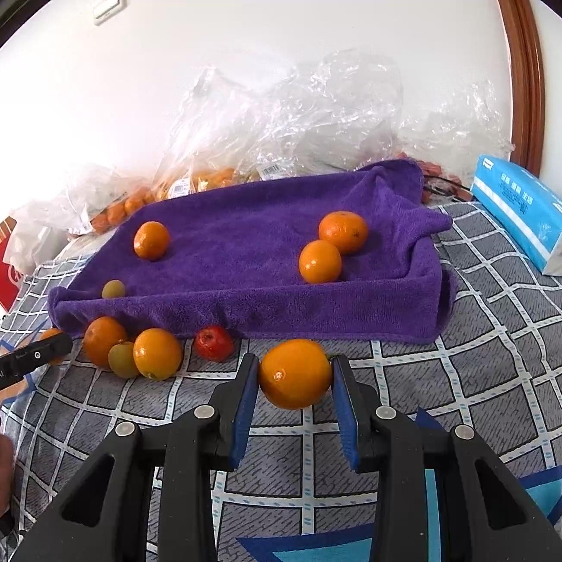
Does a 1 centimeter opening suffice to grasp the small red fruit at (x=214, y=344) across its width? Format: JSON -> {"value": false}
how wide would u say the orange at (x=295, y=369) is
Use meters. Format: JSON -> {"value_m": 0.031}
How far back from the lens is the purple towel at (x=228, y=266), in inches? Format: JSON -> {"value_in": 9.2}
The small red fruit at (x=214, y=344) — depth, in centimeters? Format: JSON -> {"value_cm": 15.6}
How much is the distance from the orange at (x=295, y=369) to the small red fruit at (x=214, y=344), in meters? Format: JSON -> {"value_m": 0.071}
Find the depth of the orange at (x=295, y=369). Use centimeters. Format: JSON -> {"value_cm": 10.6}
